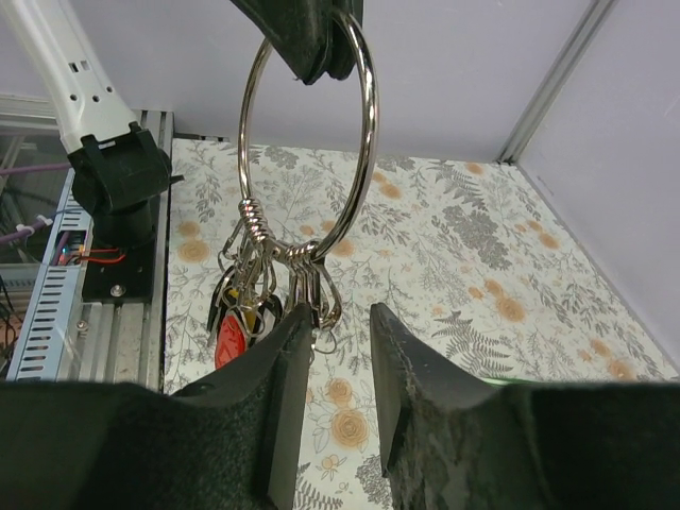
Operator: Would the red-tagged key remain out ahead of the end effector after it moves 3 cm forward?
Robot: no
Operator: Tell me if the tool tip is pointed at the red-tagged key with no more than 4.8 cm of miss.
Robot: no
